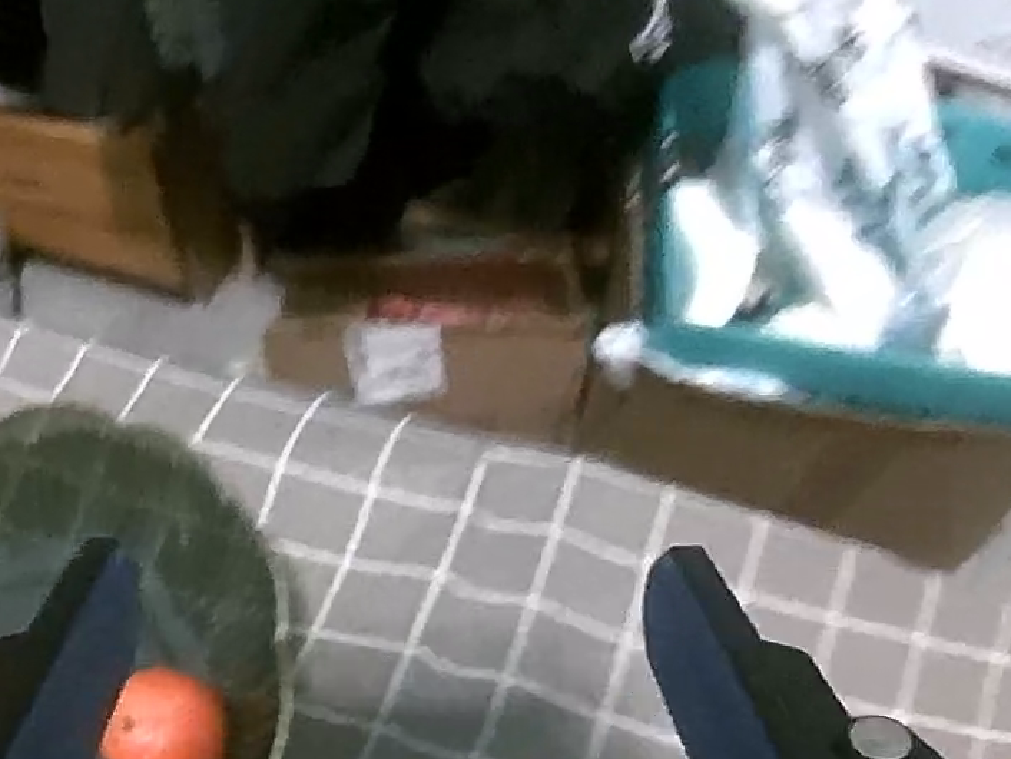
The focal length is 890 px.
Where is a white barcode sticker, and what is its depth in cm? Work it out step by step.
Pixel: (391, 355)
Opposite edges: (348, 366), (442, 358)
Span in pixels = sqrt((442 - 348)^2 + (366 - 358)^2) = 94 px
True span: about 7.9 cm
Distance from the camera = focal length * true span / span in pixels = 890 * 7.9 / 94 = 74.8 cm
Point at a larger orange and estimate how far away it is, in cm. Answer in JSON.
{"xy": [168, 731], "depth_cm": 26.7}
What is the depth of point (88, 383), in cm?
40.8
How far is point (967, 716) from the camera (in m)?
0.28
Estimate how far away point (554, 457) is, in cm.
36.4
